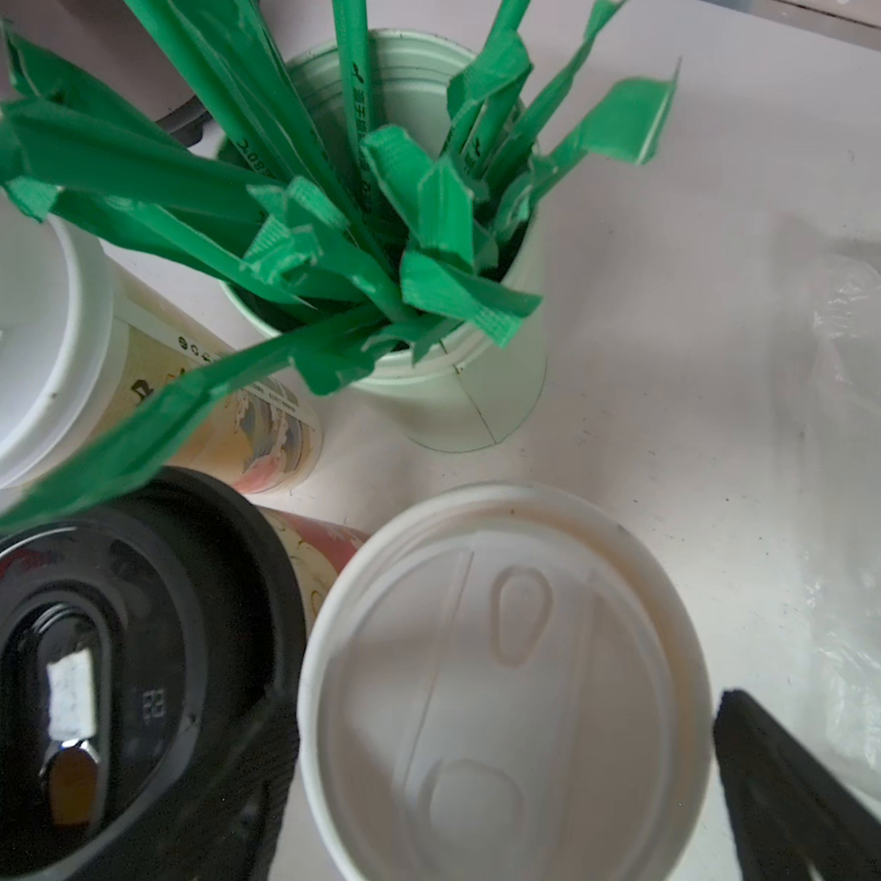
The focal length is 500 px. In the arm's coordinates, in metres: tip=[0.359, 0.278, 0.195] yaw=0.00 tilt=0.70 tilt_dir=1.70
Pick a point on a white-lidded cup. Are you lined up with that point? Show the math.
White-lidded cup: at (507, 692)
Where the gripper would land if lowered straight down: (509, 717)
Error right in the picture: about 0.000 m
Error up in the picture: about 0.004 m
Picture right, in the arm's axes = (cos(yaw), sin(yaw)) = (cos(0.00), sin(0.00)) = (1.000, 0.000)
Picture up, in the arm's axes = (-sin(yaw), cos(yaw)) = (0.000, 1.000)
Move = error right * picture right + error up * picture up = 0.000 * (1.000, 0.000) + 0.004 * (0.000, 1.000) = (0.000, 0.004) m
New position = tip + move = (0.359, 0.278) + (0.000, 0.004) = (0.359, 0.282) m
Length of the move = sqrt(0.000^2 + 0.004^2) = 0.004 m
Lined up (within 0.02 m)? 0.004 < 0.02, so yes
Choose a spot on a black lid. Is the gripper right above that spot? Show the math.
Black lid: at (106, 653)
Where the gripper would land if lowered straight down: (509, 717)
Error right in the picture: about -0.085 m
Error up in the picture: about 0.009 m
Picture right, in the arm's axes = (cos(yaw), sin(yaw)) = (cos(0.00), sin(0.00)) = (1.000, 0.000)
Picture up, in the arm's axes = (-sin(yaw), cos(yaw)) = (0.000, 1.000)
Move = error right * picture right + error up * picture up = -0.085 * (1.000, 0.000) + 0.009 * (0.000, 1.000) = (-0.085, 0.009) m
New position = tip + move = (0.359, 0.278) + (-0.085, 0.009) = (0.274, 0.287) m
Length of the move = sqrt((-0.085)^2 + 0.009^2) = 0.085 m
Lined up (within 0.02 m)? 0.085 >= 0.02, so no
